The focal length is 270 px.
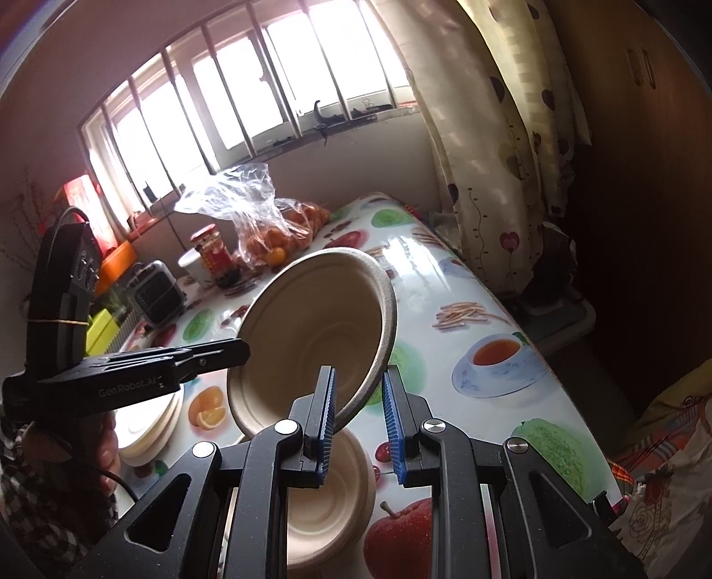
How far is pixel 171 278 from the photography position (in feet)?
1.751

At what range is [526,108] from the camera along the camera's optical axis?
52.2 cm

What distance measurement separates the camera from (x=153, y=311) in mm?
501

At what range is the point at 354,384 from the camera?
0.554 feet

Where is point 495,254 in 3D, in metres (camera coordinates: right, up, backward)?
(0.283, 0.099, -0.498)

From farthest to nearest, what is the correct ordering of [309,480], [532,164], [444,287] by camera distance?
[532,164] → [444,287] → [309,480]

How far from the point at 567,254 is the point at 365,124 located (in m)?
0.633

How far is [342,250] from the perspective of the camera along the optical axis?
185mm

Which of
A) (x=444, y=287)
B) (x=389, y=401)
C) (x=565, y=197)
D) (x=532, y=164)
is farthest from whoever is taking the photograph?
(x=565, y=197)

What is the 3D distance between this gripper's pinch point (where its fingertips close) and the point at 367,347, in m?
0.049

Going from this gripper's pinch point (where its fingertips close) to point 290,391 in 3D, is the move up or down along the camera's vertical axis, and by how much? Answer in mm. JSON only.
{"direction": "down", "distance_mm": 26}

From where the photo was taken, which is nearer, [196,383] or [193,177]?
[196,383]

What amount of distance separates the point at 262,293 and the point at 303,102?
0.746 meters

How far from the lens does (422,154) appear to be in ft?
2.236

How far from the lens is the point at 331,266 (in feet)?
0.632

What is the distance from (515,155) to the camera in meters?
0.393

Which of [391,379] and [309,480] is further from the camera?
[391,379]

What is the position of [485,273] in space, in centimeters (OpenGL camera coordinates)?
(26.9, 6.1, -52.4)

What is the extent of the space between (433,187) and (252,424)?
781 millimetres

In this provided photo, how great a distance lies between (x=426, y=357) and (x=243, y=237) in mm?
471

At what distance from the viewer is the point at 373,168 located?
0.695 m

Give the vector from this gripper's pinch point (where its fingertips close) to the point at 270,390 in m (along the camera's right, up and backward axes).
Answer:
(-0.060, -0.024, -0.049)

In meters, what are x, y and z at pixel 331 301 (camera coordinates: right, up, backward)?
(-0.017, 0.001, -0.198)

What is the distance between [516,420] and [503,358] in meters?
0.064

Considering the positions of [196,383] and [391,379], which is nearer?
[391,379]

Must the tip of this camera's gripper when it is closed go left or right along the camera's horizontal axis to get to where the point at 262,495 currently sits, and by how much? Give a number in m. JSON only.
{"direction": "left", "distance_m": 0.023}

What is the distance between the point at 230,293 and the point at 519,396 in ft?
1.742
